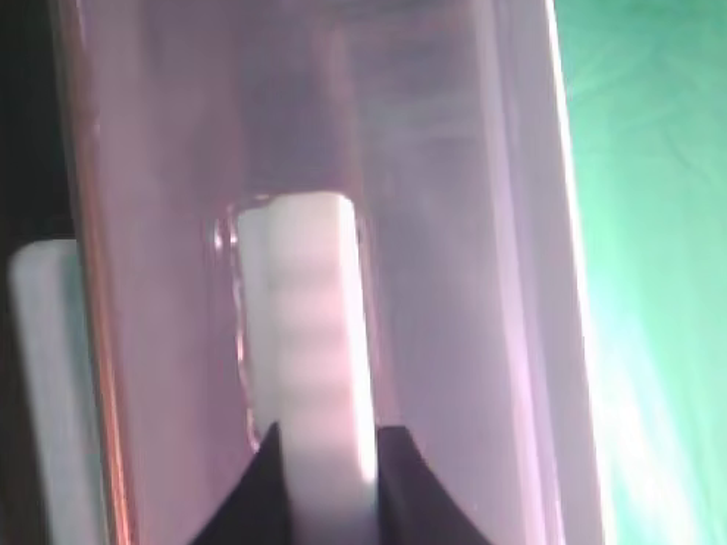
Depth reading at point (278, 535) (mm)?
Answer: 83 millimetres
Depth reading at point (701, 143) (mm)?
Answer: 400 millimetres
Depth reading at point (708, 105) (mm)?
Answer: 399 millimetres
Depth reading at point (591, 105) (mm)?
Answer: 404 millimetres
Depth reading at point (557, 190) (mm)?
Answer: 192 millimetres
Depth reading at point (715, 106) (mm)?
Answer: 398 millimetres
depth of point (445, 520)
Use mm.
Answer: 87 millimetres
